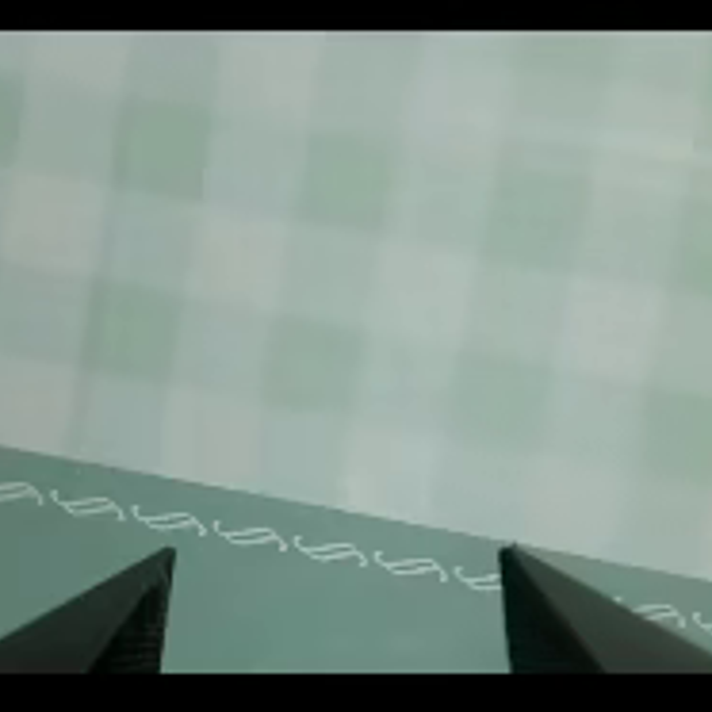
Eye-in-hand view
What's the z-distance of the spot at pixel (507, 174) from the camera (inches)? Close to 15.5 inches.
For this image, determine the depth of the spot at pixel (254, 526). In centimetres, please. About 39.4 centimetres from the camera.
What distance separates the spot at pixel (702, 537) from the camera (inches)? Somewhere near 15.7 inches.
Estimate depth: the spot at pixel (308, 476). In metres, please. Around 0.394 metres.
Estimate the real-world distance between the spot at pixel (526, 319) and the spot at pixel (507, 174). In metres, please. The distance is about 0.065 metres.
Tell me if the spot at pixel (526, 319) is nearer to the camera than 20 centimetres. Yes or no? no
